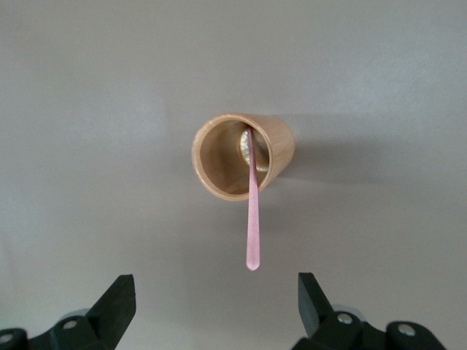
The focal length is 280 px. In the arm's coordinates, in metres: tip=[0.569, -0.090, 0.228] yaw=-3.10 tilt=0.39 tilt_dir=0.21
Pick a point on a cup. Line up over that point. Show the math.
Cup: at (220, 151)
Where the gripper would land: (245, 245)
Offset right in the image ~ -0.068 m
Offset up in the image ~ 0.059 m
Image right, in the arm's axes = (cos(yaw), sin(yaw)) = (cos(-3.10), sin(-3.10)) = (-0.999, -0.042)
Image up, in the arm's axes = (-sin(yaw), cos(yaw)) = (0.042, -0.999)
Move = offset right * image right + offset up * image up = -0.068 * (-0.999, -0.042) + 0.059 * (0.042, -0.999) = (0.070, -0.056) m
Target = tip + move = (0.569, -0.090) + (0.070, -0.056) = (0.639, -0.146) m
Length of the move = sqrt(0.070**2 + (-0.056)**2) = 0.090 m
Lined up before the move (within 0.02 m)? 0.090 >= 0.02, so no
